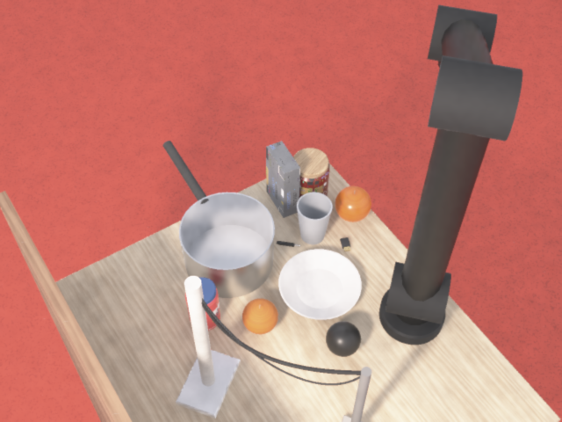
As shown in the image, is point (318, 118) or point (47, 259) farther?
point (318, 118)

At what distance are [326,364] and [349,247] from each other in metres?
0.288

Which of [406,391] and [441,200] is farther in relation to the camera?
[406,391]

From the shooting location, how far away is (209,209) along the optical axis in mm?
1673

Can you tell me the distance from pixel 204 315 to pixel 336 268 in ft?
1.506

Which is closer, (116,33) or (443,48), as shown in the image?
(443,48)

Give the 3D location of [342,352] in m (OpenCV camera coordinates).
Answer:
(0.122, 0.279, 1.497)

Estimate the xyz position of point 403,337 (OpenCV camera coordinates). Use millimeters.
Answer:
(247, 255, 1535)

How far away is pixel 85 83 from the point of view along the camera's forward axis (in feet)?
10.844

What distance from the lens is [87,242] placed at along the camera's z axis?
2796mm

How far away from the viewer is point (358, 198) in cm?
169.3

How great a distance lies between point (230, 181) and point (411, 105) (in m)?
0.866

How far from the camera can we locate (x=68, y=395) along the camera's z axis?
2.433 m

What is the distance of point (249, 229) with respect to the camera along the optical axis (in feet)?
5.659

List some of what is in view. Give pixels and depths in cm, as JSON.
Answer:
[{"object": "jar", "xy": [313, 170], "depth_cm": 168.3}, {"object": "box", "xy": [282, 178], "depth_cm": 164.9}]

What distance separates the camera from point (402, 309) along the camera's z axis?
1487 millimetres

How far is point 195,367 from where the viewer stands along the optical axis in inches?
59.31

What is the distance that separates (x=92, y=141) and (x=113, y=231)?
0.473 m
